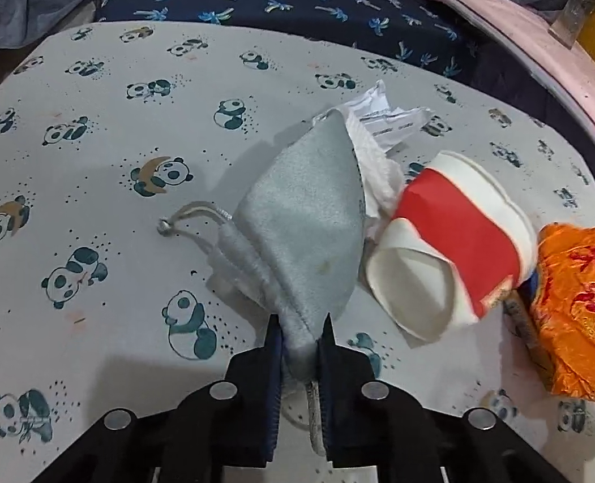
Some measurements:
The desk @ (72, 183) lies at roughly 17.2 cm from the camera.
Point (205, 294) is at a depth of 15.6 cm.
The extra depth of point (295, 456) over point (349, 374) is 3.9 cm.
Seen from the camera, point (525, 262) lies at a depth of 15.5 cm.
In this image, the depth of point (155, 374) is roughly 13.2 cm.
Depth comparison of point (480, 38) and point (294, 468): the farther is point (480, 38).
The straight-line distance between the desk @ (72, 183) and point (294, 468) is 19.0 cm.
